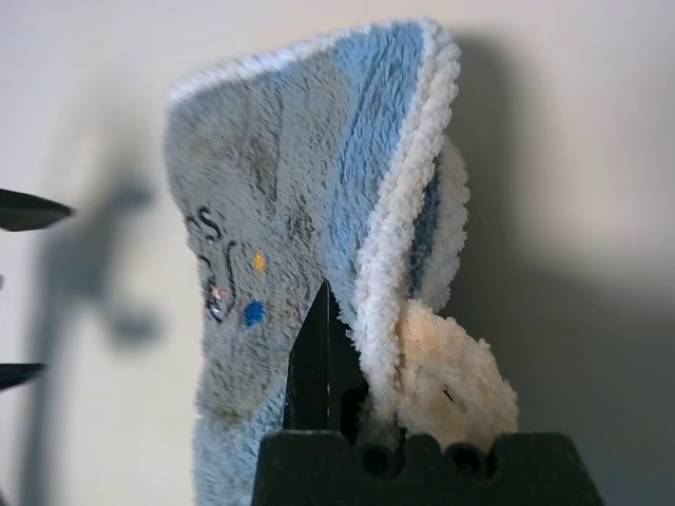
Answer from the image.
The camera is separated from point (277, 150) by 14.2 centimeters.
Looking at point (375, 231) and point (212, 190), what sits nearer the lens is point (375, 231).
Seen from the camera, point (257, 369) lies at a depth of 13.2 centimeters.
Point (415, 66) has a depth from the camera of 10.8 centimeters.
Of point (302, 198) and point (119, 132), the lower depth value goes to point (302, 198).
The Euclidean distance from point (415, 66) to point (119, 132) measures 23.7 centimeters.
